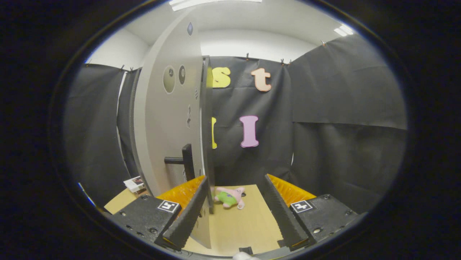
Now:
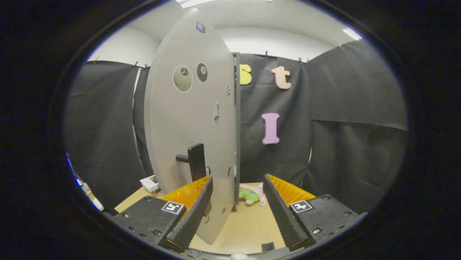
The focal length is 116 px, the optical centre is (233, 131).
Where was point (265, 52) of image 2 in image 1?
[247, 55]
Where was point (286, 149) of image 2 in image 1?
[267, 152]
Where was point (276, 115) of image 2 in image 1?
[255, 118]
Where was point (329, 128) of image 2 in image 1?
[312, 130]
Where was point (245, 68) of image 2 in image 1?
[224, 71]
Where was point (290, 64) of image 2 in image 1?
[271, 66]
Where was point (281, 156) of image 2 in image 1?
[261, 159]
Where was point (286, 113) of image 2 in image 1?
[265, 116]
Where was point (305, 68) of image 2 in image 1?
[287, 69]
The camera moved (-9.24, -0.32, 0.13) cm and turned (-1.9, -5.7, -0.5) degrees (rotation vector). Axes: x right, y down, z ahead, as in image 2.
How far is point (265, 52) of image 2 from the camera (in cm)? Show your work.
In image 1: (247, 55)
Lens distortion: too large to triangulate
Depth by eye ~ 87.3 cm
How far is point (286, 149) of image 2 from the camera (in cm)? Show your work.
In image 1: (267, 152)
Lens distortion: too large to triangulate
Depth by eye ~ 99.8 cm
